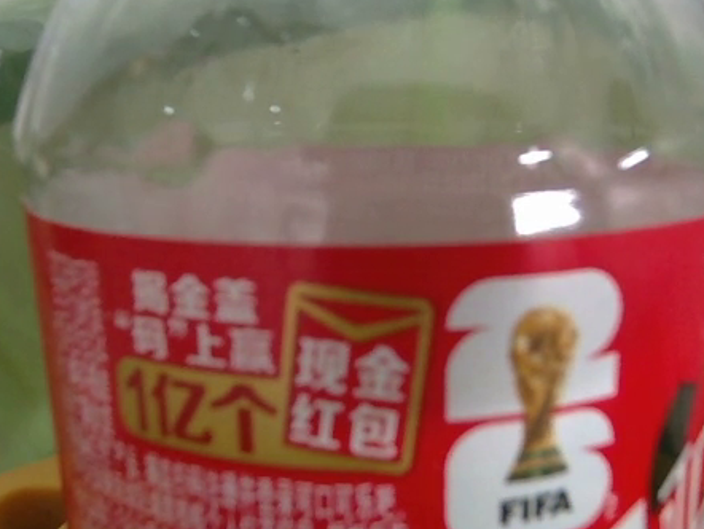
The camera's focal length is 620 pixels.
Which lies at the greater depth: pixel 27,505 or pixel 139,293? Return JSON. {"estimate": "pixel 27,505"}
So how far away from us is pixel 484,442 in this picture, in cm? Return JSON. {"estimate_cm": 4.8}
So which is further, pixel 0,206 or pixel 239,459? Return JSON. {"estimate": "pixel 0,206"}
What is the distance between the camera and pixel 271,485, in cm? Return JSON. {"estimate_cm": 4.9}
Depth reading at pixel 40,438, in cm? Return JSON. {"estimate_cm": 20.5}
